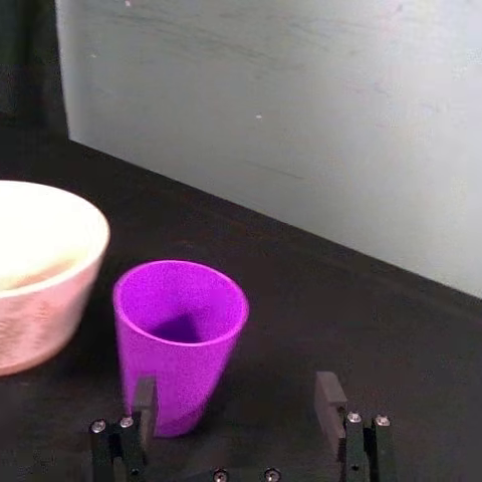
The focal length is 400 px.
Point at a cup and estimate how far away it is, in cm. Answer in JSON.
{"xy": [182, 311], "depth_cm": 23.2}
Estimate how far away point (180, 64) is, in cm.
76.7
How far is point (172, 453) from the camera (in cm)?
21.9
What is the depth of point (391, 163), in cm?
65.7
